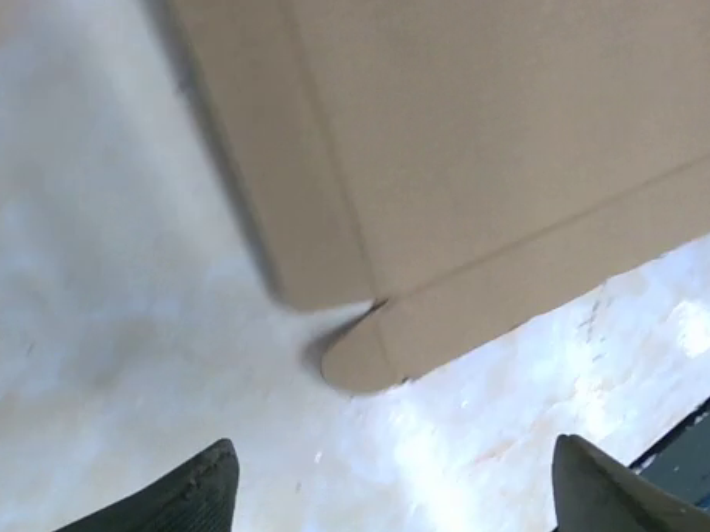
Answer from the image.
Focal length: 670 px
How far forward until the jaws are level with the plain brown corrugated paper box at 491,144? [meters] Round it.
0.10 meters

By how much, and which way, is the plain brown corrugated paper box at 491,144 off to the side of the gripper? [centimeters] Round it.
Right: 3 centimeters

